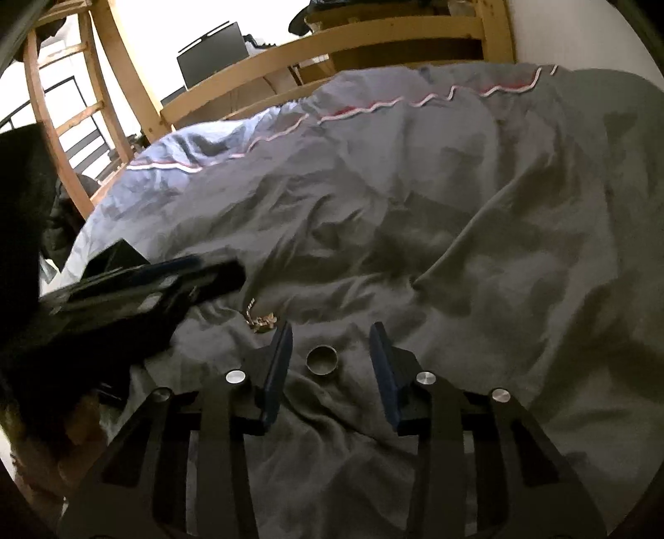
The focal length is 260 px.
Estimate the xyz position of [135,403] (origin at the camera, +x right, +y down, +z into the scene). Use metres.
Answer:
(-0.174, 0.120, 0.153)

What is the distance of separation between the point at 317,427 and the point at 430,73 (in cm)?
51.4

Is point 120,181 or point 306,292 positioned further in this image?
point 120,181

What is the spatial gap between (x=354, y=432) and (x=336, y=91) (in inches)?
18.07

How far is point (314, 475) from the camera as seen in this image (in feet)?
0.332

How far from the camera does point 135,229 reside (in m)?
0.352

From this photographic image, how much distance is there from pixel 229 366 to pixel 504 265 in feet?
0.597

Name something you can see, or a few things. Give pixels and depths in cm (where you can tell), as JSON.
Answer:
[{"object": "ladder", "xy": [71, 116]}, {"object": "grey duvet", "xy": [457, 232], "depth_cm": 16.0}, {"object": "metal ring", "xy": [322, 360]}, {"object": "dark monitor", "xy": [212, 52]}]

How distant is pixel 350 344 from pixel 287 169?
184mm

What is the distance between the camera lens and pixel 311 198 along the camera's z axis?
219 mm

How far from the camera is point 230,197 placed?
267 mm

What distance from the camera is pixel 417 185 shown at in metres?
0.183

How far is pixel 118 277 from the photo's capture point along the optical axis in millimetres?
123

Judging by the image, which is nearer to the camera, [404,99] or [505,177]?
[505,177]

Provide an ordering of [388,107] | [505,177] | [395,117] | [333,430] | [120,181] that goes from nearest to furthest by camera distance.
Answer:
[333,430], [505,177], [395,117], [388,107], [120,181]

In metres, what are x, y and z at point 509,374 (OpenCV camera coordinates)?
(0.094, 0.056, 0.104)

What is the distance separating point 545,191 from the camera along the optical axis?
13.8 centimetres

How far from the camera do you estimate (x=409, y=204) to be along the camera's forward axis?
17.7 centimetres
